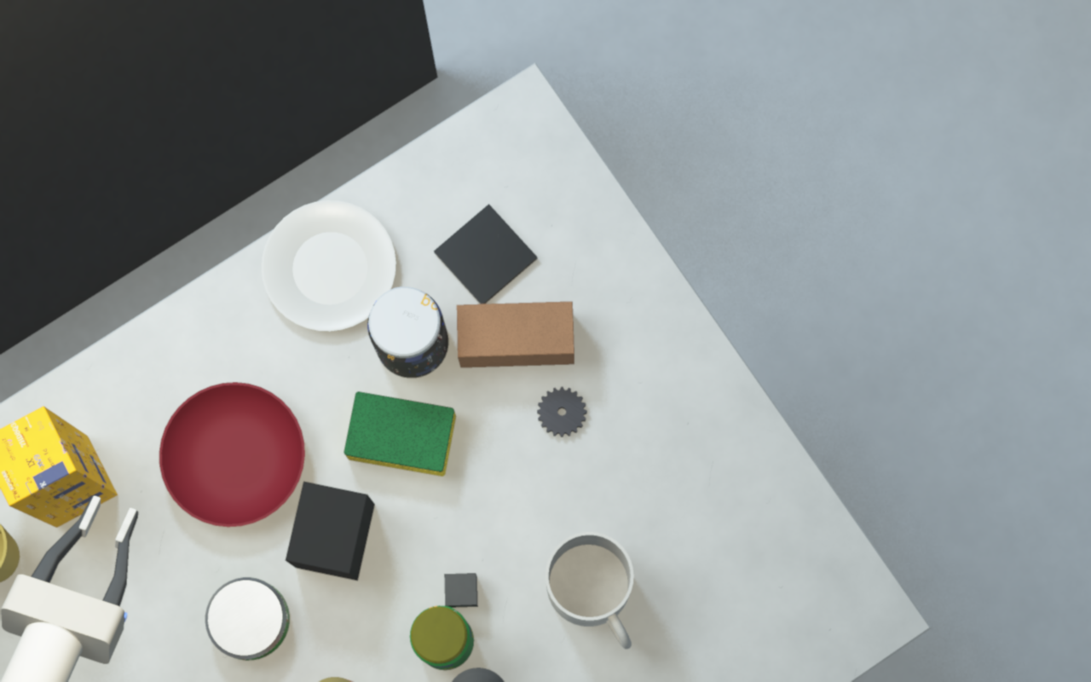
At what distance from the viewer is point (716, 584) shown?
214.2 centimetres

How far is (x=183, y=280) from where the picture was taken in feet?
10.007

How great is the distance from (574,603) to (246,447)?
388mm

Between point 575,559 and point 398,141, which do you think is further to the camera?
point 398,141

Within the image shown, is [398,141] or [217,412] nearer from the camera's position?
[217,412]

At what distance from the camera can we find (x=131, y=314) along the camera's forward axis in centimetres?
304.0

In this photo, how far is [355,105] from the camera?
3.001 m

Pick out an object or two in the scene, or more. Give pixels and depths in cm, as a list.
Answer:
- can (247, 619): 210.5 cm
- sponge (400, 433): 213.8 cm

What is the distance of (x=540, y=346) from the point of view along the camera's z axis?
2.133m

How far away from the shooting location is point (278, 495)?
214.8cm

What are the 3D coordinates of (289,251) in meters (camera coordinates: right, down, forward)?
(-0.280, -0.097, 2.212)

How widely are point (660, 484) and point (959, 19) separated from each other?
4.150 feet

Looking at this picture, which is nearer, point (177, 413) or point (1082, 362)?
point (177, 413)

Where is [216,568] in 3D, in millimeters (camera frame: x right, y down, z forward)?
(-349, 241, 2151)

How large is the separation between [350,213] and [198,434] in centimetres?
29.0

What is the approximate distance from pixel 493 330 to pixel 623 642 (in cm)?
35.4

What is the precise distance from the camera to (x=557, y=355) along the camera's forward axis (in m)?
2.137

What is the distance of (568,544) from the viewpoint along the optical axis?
2091mm
